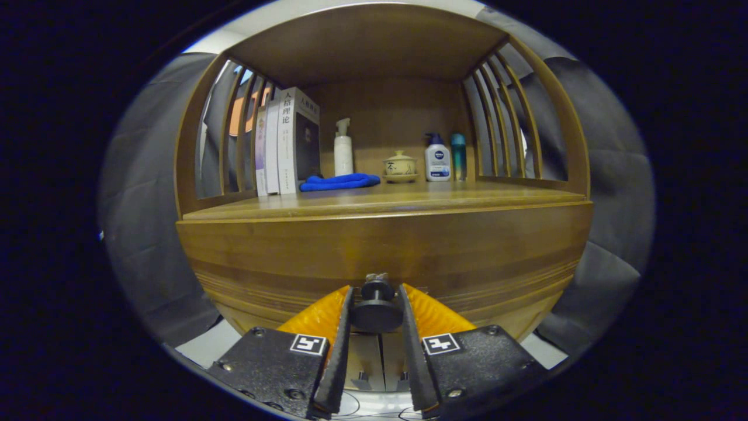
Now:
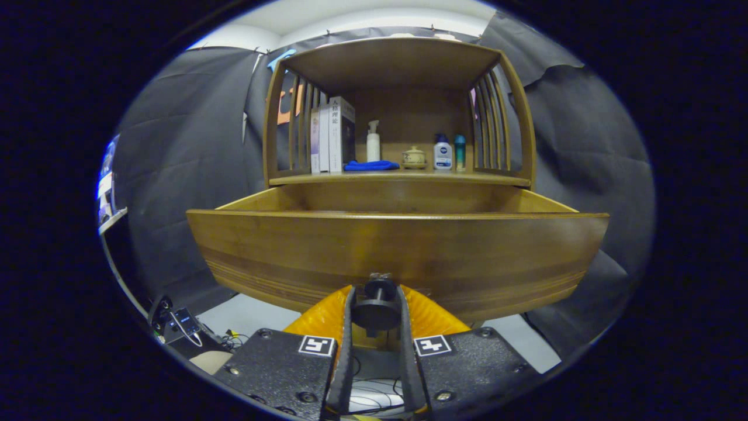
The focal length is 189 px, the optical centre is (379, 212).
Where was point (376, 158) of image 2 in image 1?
[348, 170]
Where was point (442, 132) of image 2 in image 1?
[434, 131]
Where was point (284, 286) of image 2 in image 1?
moved
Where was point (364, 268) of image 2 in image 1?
moved
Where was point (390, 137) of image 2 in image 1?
[365, 141]
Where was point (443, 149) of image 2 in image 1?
[438, 154]
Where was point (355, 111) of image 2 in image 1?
[318, 110]
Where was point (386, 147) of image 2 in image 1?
[361, 154]
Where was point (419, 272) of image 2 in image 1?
moved
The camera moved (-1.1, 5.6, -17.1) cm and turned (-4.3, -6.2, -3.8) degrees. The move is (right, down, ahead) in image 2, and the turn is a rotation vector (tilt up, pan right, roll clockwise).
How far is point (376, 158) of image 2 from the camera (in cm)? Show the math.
Match in image 1: (348, 170)
Lens distortion: too large to triangulate
Estimated depth ≈ 58.5 cm
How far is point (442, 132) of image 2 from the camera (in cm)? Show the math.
Match in image 1: (434, 131)
Lens distortion: too large to triangulate
Estimated depth ≈ 56.6 cm
